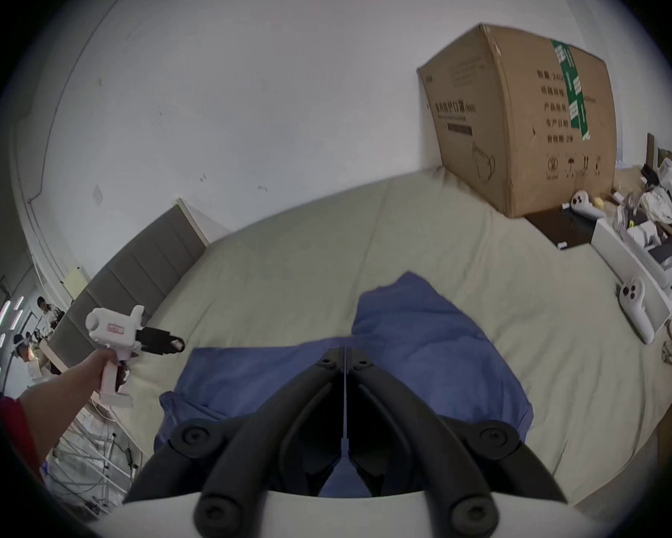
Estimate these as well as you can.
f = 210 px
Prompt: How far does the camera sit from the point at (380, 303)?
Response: 38.2cm

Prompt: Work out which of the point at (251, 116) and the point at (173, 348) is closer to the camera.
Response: the point at (173, 348)

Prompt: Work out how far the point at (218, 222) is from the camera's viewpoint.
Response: 123.0cm

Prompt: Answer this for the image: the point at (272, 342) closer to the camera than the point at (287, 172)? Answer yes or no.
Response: yes

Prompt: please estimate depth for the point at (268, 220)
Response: 108.2cm

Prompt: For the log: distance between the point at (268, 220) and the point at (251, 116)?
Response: 55.8cm

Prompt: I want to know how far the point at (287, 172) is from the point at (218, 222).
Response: 58.8cm

